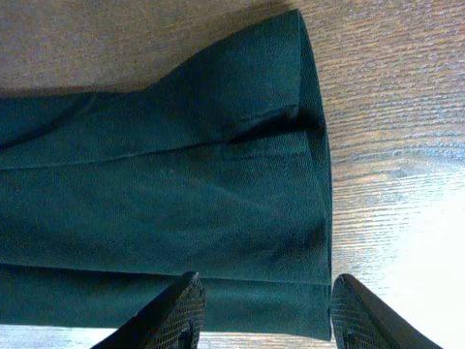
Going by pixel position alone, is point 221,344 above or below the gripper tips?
below

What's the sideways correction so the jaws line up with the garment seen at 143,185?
8 centimeters to the left

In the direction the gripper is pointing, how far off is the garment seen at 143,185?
11 centimeters

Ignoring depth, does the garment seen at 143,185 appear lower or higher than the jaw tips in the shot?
higher

